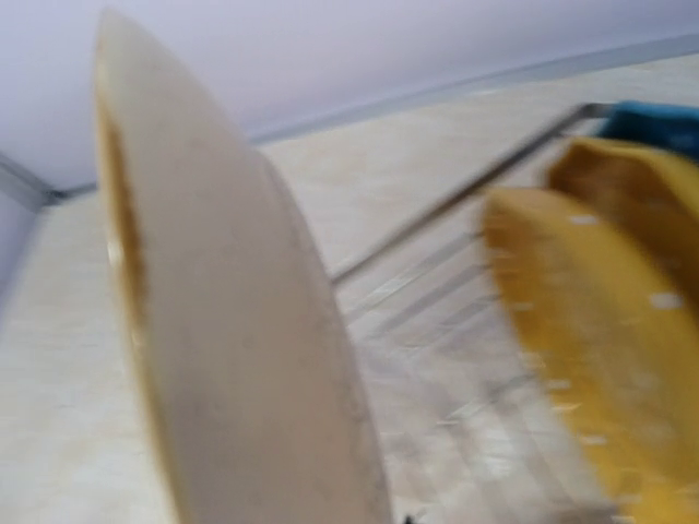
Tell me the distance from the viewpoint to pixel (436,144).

around 50.2 cm

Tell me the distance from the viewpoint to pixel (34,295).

around 78.0 cm

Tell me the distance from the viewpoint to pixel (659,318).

around 14.9 cm

